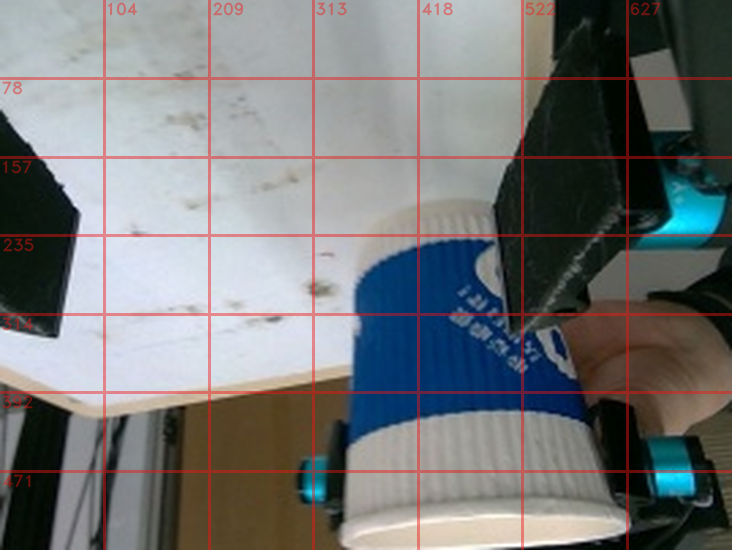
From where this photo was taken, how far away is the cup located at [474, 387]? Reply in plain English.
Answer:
The cup located at [474, 387] appears at a camera distance of 14.4 centimeters.
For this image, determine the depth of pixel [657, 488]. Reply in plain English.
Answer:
The z-distance from the camera to pixel [657, 488] is 15.4 centimeters.
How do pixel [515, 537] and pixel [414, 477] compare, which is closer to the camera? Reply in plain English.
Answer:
Depth-wise, of pixel [515, 537] and pixel [414, 477], the nearer is pixel [414, 477].
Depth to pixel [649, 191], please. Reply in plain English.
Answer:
From where the picture was taken, pixel [649, 191] is about 7.0 centimeters away.
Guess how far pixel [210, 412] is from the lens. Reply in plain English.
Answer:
From the viewpoint of this photo, pixel [210, 412] is 212.6 centimeters away.
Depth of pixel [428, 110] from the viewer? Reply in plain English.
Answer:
Pixel [428, 110] appears at a camera distance of 32.4 centimeters.
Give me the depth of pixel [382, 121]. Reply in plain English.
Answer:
The camera is separated from pixel [382, 121] by 32.8 centimeters.
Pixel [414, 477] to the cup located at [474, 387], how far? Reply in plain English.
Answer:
The segment joining pixel [414, 477] and the cup located at [474, 387] has a length of 2.6 centimeters.
